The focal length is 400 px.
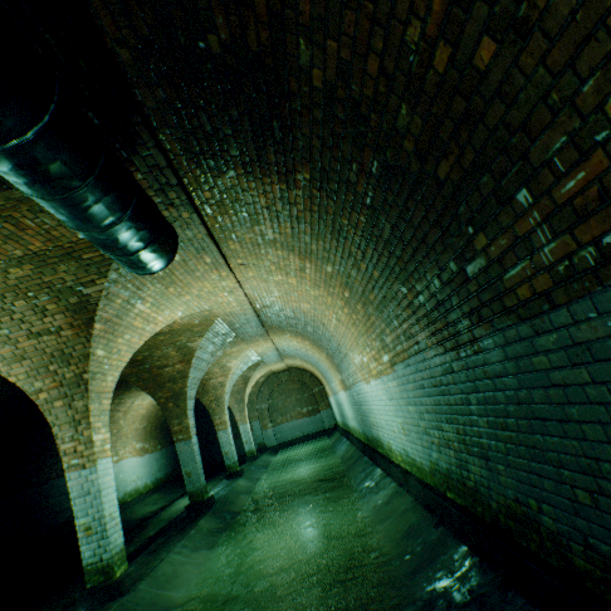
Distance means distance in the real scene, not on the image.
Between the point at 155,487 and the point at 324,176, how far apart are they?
65.7 feet

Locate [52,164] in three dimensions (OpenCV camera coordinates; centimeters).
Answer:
(-144, -80, 228)

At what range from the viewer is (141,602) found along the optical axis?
5.35 meters

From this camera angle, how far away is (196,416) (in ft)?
84.0

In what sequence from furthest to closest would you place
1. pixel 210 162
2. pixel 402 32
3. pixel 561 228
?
1. pixel 210 162
2. pixel 402 32
3. pixel 561 228

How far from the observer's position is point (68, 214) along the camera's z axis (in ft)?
9.02

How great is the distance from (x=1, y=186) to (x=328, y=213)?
115 inches

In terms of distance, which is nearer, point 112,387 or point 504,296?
point 504,296

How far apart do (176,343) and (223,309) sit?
2.11 m

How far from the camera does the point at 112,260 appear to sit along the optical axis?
5257 mm

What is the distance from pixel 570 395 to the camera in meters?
2.00

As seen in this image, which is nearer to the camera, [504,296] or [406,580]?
[504,296]

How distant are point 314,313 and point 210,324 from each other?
9.10 feet

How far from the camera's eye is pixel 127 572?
5745 mm

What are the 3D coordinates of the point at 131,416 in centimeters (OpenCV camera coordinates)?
(-779, 497, 1784)

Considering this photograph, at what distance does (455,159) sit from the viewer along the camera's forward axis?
2.20m

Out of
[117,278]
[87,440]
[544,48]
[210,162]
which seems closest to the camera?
[544,48]

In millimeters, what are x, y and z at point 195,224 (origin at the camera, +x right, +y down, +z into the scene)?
(-1388, -1023, 5077)

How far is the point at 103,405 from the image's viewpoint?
6483 millimetres

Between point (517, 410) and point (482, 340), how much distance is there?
1.60ft

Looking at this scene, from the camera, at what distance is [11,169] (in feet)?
7.31

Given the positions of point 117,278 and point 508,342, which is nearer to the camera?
point 508,342

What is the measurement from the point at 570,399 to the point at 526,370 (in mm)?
323
